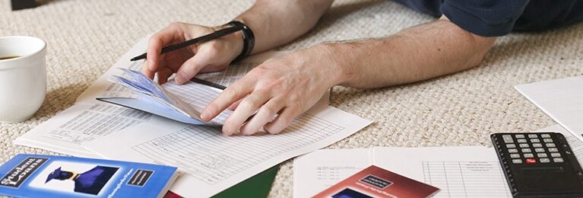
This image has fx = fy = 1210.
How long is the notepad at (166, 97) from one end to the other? approximately 0.15 m
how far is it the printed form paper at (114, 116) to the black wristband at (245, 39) approximately 0.26 m
